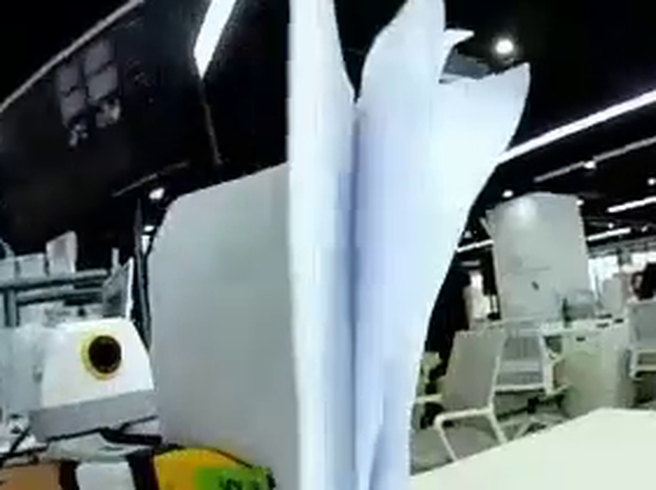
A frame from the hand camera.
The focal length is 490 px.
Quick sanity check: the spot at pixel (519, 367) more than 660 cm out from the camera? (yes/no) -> no
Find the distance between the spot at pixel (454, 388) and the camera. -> 219.3 cm
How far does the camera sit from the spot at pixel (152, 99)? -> 75.9 cm
